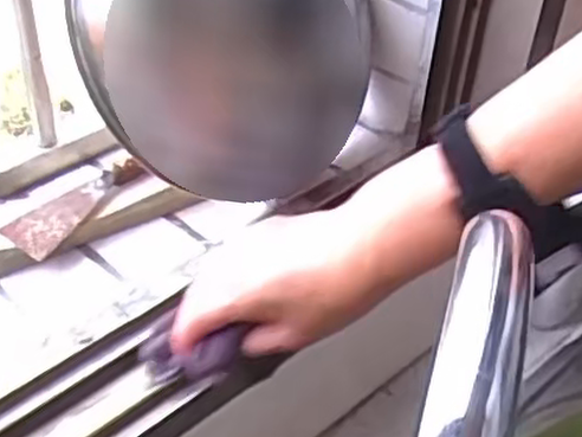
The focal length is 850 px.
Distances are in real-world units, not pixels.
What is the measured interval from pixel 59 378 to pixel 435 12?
0.383m

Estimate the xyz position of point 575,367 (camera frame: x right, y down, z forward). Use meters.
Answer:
(0.245, 0.129, 0.735)

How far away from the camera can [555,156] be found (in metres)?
0.396

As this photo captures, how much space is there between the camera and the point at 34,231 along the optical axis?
597 millimetres

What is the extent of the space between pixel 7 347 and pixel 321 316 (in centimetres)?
21.5

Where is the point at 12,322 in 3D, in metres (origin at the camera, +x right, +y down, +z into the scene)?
(-0.184, 0.069, 0.553)

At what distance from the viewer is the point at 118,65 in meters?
0.599

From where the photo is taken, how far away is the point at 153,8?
0.583 m

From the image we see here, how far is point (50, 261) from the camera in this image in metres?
0.605

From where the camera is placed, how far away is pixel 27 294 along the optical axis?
57.4cm

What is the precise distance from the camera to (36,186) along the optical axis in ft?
2.238

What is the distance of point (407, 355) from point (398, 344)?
1.3 cm

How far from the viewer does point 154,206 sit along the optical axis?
2.091 ft

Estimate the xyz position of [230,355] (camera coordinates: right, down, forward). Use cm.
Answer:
(-3.6, 8.1, 49.8)

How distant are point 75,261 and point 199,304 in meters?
0.132

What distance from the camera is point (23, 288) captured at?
22.86 inches

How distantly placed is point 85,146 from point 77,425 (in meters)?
0.284
